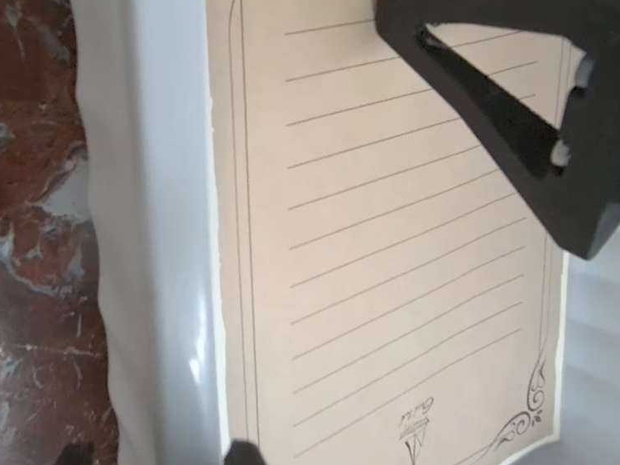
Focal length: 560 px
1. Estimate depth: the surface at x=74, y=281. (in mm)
132 millimeters
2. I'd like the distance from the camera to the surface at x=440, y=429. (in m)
0.257 meters
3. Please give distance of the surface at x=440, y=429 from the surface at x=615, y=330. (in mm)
85 millimeters
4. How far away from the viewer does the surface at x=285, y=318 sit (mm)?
181 millimeters
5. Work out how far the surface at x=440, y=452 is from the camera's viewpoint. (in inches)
10.3 inches
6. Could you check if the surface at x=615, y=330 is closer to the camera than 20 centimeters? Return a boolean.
false
